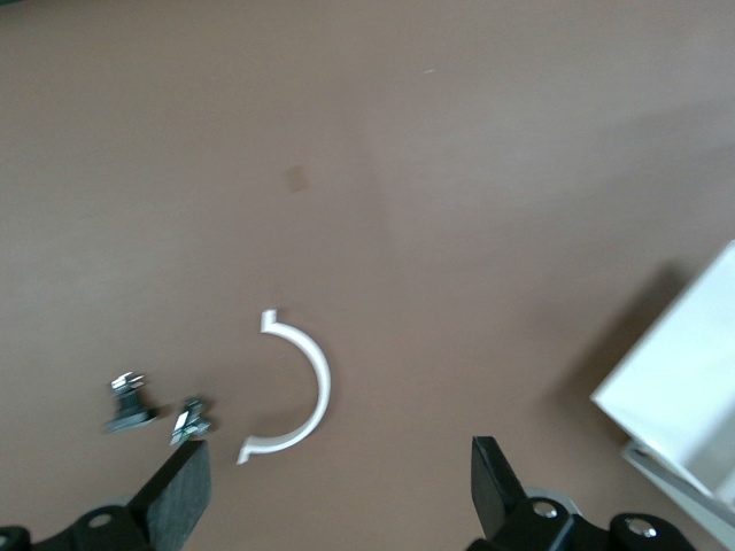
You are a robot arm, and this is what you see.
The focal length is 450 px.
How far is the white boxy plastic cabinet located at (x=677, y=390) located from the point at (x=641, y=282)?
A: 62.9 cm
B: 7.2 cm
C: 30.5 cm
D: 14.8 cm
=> D
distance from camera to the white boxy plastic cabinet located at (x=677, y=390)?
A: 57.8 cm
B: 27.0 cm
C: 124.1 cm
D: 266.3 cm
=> A
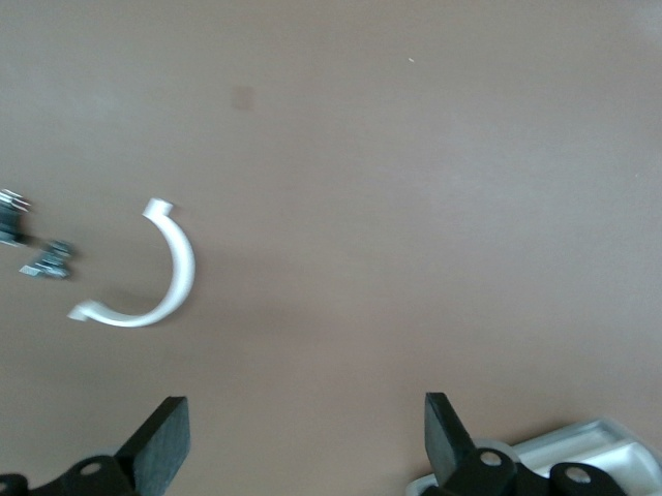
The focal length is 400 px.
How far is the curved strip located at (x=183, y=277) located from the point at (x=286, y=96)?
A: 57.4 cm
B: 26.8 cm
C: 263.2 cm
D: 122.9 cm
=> B
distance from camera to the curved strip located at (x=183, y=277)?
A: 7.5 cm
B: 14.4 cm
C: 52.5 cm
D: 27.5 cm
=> C
